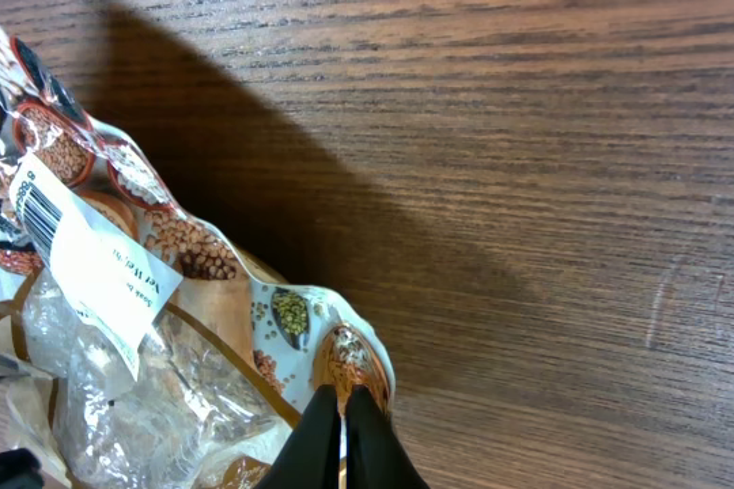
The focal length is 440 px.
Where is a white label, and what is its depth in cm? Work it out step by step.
Pixel: (118, 284)
Edges: (17, 173), (152, 320)
Size in pixels = √((152 − 17)² + (320 − 173)²) = 200 px
Real size ≈ 4.9 cm
Depth = focal length × real size / size in pixels = 440 × 4.9 / 200 = 10.8 cm
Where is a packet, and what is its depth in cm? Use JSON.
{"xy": [178, 351], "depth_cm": 11.2}
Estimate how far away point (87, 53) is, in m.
0.11
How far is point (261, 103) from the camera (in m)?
0.10
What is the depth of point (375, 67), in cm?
9.0
